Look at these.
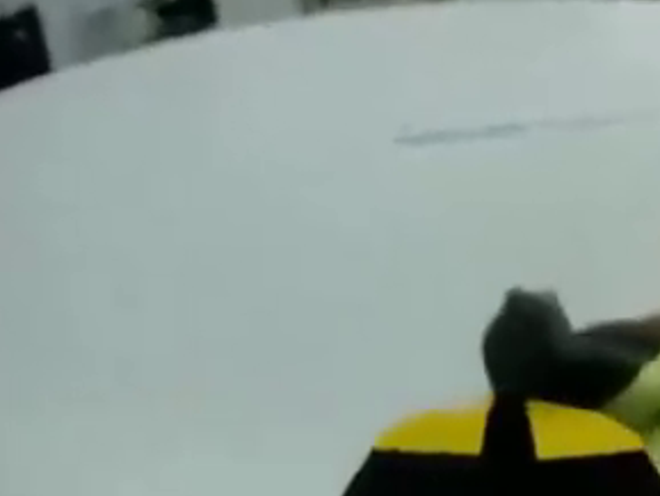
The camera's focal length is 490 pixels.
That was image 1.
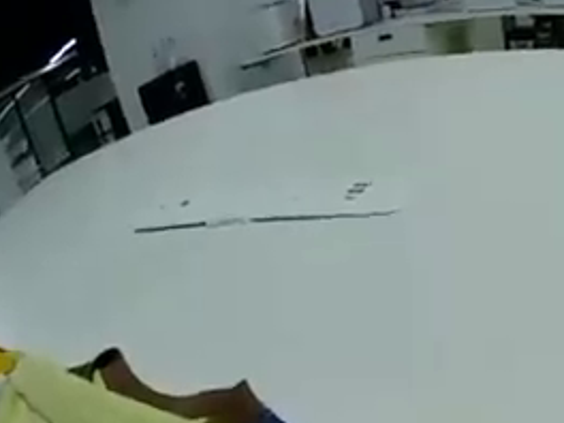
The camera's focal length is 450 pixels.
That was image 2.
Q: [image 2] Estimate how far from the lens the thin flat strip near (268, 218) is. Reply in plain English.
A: Along the camera's viewing axis, the thin flat strip near (268, 218) is 34.0 centimetres out.
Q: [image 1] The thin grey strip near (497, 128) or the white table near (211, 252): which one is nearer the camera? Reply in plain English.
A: The nearer to the camera, of the thin grey strip near (497, 128) and the white table near (211, 252), is the white table.
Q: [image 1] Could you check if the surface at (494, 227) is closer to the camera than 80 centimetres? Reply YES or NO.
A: YES.
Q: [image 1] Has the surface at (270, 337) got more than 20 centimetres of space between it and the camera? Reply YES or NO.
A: YES.
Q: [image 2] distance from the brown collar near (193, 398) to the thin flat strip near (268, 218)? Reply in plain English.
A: Straight-line distance, the brown collar near (193, 398) to the thin flat strip near (268, 218): 16.7 centimetres.
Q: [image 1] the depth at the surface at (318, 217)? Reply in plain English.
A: The surface at (318, 217) appears at a camera distance of 39.0 centimetres.
